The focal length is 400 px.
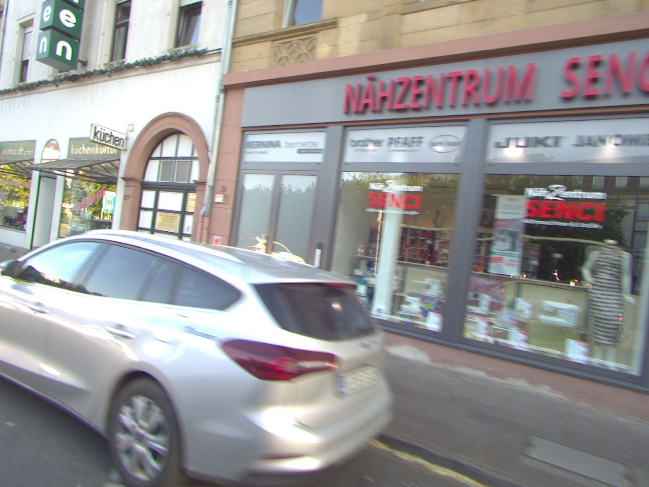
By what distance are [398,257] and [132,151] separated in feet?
23.9

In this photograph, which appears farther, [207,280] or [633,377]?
[633,377]

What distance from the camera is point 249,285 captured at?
2.38 m

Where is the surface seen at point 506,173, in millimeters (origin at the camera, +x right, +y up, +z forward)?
(2554, 938, 5573)

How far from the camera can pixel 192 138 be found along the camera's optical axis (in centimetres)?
906

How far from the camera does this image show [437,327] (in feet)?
19.4

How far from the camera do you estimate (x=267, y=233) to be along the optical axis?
7.86 metres

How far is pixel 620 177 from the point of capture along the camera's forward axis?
486 centimetres

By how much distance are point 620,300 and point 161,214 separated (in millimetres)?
9197

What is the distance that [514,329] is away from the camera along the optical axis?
5.68m

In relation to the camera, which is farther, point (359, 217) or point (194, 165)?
point (194, 165)

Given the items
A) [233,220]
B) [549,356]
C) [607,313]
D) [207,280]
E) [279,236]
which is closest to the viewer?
[207,280]

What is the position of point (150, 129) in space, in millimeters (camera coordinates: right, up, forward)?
(-4219, 2658, 9888)

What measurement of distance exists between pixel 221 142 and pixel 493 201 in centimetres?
598

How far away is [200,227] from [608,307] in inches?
286

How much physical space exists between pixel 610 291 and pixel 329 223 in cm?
418

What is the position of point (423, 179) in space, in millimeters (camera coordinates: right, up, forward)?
(2212, 1365, 8945)

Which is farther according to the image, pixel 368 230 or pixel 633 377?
pixel 368 230

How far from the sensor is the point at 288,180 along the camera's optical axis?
24.9 ft

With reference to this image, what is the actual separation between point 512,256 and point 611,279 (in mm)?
1315

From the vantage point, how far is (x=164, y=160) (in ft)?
32.6

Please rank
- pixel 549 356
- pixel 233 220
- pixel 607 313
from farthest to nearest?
1. pixel 233 220
2. pixel 549 356
3. pixel 607 313

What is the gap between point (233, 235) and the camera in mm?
8212
